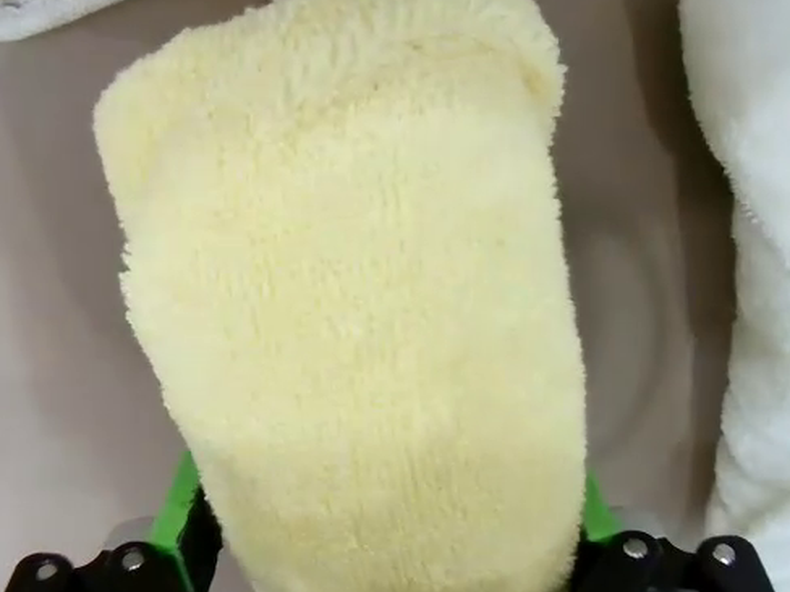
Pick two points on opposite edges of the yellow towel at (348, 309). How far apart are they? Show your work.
Physical size ≈ 6.8 cm
Edges: (134, 325), (568, 294)
Size in pixels = √((568 − 134)² + (325 − 294)²) = 435 px
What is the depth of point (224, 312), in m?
0.08
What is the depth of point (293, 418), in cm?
8.5
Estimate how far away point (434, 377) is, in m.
0.08
